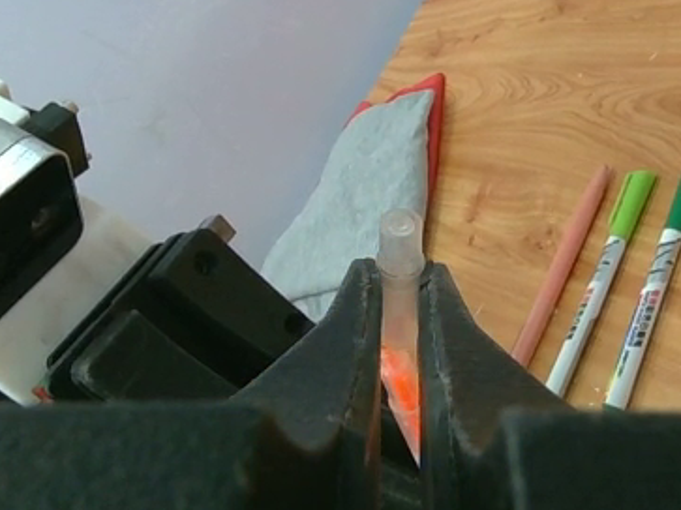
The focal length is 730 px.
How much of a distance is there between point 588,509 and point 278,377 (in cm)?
6.1

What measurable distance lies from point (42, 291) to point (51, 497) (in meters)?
0.194

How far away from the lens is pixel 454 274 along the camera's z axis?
1.680 ft

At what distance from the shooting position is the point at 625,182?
1.275ft

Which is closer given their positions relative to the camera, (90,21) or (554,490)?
(554,490)

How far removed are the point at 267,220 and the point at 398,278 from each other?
29.06 inches

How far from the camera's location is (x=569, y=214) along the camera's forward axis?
17.14 inches

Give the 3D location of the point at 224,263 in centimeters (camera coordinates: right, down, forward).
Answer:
(-3.3, 0.2, 21.8)

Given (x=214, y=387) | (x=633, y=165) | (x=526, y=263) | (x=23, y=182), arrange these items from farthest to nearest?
(x=526, y=263) → (x=633, y=165) → (x=214, y=387) → (x=23, y=182)

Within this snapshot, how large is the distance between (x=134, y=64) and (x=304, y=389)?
2.488 feet

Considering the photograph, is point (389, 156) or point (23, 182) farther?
point (389, 156)

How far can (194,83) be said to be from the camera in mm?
805

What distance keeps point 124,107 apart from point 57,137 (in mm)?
618

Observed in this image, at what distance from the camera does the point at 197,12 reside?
788 millimetres

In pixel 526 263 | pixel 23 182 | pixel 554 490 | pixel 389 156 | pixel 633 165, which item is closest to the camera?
pixel 554 490

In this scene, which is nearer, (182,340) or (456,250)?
(182,340)

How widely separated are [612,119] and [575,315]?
0.135m

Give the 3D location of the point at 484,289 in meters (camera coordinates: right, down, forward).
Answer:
(0.095, 0.022, 0.474)

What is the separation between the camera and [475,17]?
677mm

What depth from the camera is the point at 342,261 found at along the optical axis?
0.582 meters

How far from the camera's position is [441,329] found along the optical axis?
10.6 centimetres

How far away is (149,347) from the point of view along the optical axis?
20.0 cm

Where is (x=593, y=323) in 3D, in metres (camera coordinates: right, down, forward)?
(0.133, 0.036, 0.376)
